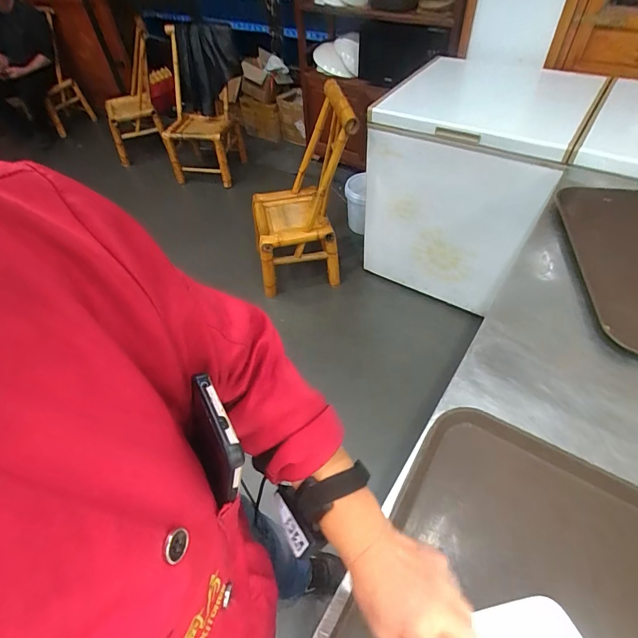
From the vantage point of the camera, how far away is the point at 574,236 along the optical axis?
0.962 m

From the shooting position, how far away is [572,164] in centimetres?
117.3

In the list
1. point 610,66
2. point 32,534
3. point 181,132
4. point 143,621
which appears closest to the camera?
point 32,534

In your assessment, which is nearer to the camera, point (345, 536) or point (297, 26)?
point (345, 536)

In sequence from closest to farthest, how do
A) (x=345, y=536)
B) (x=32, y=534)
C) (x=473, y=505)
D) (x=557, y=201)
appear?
(x=32, y=534) < (x=345, y=536) < (x=473, y=505) < (x=557, y=201)

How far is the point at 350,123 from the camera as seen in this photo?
132.7 centimetres

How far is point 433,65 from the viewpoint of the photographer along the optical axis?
1.650 m

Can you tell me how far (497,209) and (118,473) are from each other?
5.098ft

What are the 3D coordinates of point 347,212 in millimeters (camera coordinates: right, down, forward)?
(167, -621, 2206)

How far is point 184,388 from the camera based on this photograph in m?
0.294

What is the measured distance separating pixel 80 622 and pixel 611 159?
150.8cm

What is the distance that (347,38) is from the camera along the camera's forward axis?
73.56 inches

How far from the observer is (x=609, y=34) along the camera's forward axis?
148.7 cm

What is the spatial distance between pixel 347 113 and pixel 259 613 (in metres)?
1.396

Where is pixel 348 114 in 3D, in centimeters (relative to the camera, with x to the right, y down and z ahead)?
(10.0, -70.1, 129.6)

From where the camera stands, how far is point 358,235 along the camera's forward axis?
2.249m

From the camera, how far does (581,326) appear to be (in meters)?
0.791

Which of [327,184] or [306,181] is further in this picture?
[306,181]

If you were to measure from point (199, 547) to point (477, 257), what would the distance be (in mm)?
1659

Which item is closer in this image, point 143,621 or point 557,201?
point 143,621

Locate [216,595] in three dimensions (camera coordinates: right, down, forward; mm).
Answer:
(-70, 188, 256)

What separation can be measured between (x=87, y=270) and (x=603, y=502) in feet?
2.370

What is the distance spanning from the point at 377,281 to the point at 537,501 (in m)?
1.479
